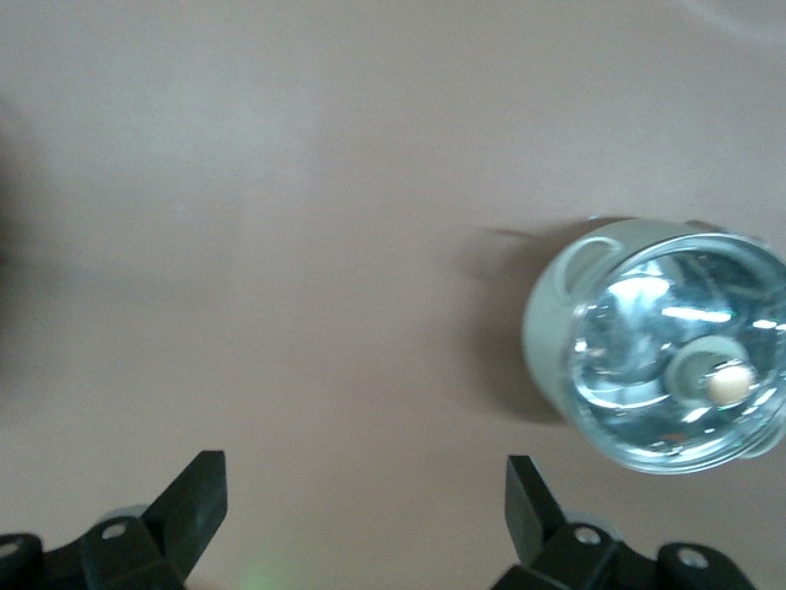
Work out how far the gripper fingertips are from the lid.
A. 65.4 cm
B. 36.8 cm
B
